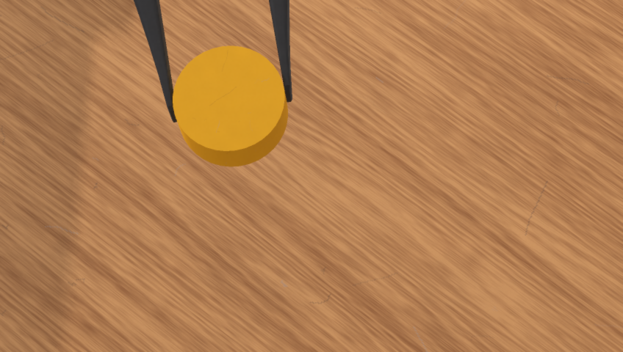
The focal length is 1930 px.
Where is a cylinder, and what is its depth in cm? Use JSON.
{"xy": [231, 105], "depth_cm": 78.8}
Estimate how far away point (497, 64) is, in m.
1.05
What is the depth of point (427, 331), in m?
0.99
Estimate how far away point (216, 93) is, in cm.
79.0
